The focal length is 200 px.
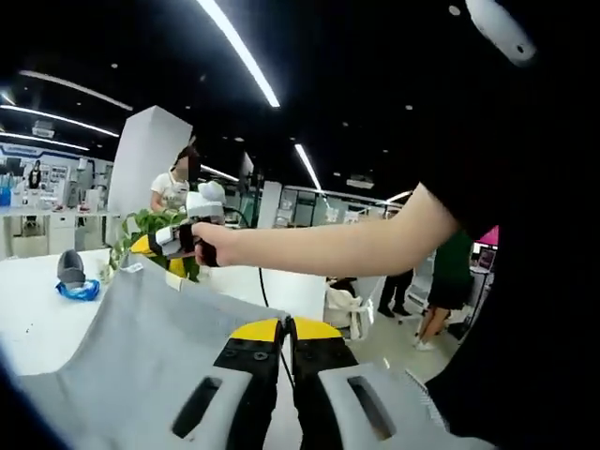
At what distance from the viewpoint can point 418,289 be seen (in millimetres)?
1861

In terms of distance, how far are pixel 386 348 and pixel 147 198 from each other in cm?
387.4

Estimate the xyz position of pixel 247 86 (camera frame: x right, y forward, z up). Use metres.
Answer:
(-0.636, 2.261, 2.015)

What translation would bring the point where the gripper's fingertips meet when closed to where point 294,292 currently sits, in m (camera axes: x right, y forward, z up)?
(0.013, 0.731, -0.237)

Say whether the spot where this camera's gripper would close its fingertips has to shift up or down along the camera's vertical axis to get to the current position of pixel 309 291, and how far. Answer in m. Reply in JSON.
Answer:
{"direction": "down", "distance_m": 0.246}

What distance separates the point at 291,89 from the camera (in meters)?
2.27

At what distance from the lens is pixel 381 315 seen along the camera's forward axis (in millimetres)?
2328

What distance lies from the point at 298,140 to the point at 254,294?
11.753 feet

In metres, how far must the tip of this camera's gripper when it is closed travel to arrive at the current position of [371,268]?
0.15

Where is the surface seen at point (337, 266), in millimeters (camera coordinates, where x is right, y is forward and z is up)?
(57, 245, -50)

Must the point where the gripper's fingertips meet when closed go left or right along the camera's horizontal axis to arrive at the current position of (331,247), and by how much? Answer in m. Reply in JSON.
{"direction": "right", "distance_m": 0.051}

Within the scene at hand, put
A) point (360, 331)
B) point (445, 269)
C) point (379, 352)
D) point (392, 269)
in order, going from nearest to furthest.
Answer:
point (392, 269) → point (360, 331) → point (445, 269) → point (379, 352)

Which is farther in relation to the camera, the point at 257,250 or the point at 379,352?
the point at 379,352

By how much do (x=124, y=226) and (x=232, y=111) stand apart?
3.13 meters

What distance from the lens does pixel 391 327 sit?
2012 mm

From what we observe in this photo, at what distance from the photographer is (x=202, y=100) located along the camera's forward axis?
8.303 ft

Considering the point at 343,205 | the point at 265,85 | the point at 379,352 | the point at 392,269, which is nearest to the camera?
the point at 392,269

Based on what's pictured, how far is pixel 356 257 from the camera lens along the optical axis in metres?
0.23

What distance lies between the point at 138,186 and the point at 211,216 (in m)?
3.13

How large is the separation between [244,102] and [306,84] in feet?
3.52

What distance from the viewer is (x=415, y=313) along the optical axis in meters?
1.91

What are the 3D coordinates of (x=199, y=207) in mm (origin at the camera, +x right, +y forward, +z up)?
(-150, 294, 32)

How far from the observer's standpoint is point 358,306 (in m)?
0.95

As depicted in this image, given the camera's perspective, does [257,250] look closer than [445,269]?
Yes

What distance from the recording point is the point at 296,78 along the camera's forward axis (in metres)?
2.03

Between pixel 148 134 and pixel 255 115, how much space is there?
187.1 centimetres
